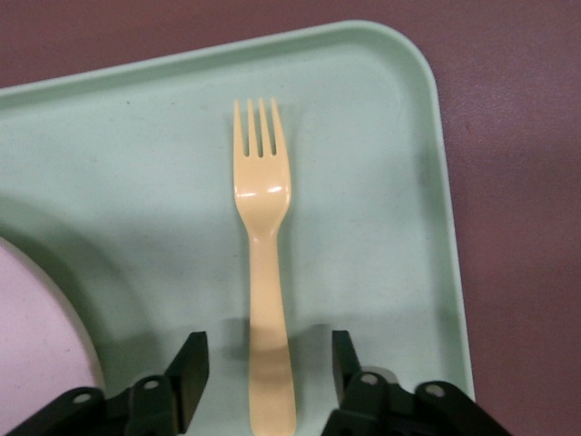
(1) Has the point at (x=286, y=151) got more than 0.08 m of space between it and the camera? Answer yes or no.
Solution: Yes.
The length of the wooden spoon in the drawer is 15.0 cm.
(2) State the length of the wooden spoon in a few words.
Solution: 15.0 cm
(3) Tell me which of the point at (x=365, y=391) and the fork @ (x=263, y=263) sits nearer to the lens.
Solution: The point at (x=365, y=391).
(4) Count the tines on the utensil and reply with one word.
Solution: Four
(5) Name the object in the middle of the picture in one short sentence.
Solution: It is a pale yellow-orange fork.
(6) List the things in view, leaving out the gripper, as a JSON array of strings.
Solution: ["fork", "pale green tray", "pink round object", "maroon surface"]
